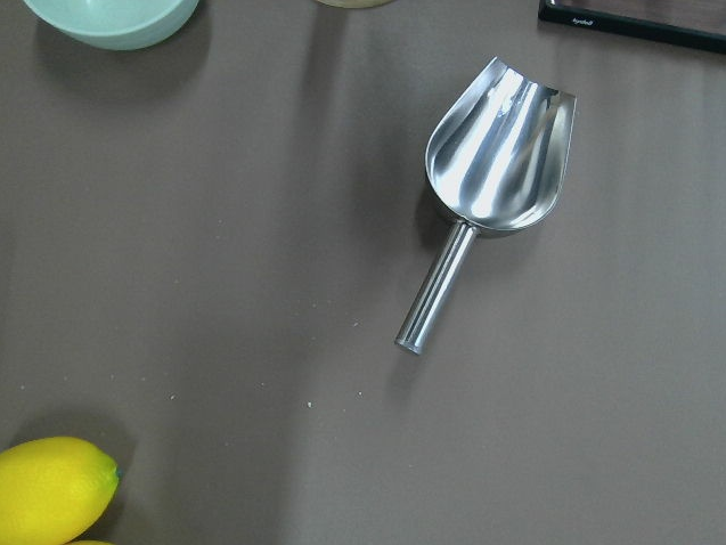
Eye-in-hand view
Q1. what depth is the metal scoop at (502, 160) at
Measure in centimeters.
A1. Around 38.3 centimeters.

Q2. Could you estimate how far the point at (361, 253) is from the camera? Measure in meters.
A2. Around 0.392 meters.

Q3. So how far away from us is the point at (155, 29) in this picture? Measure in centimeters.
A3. Around 36.8 centimeters.

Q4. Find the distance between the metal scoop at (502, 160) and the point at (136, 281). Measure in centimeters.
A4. Around 28.1 centimeters.

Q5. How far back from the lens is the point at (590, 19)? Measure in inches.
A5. Around 16.2 inches.

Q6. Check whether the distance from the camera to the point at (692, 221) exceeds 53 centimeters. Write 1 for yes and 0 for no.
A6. 0

